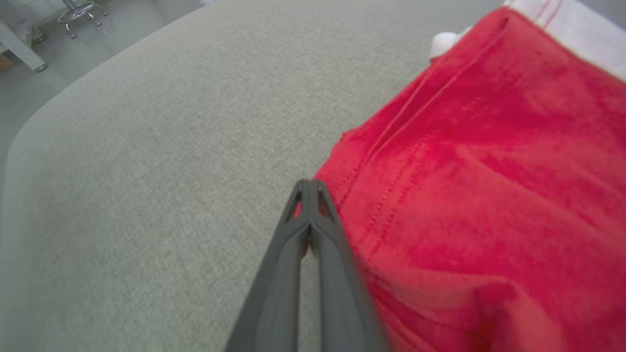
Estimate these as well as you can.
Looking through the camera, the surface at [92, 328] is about 5 inches away.
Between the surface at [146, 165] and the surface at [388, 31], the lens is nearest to the surface at [146, 165].
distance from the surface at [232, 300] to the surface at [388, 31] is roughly 11 inches
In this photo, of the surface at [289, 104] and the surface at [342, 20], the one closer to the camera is the surface at [289, 104].
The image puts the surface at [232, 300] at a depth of 5 inches.
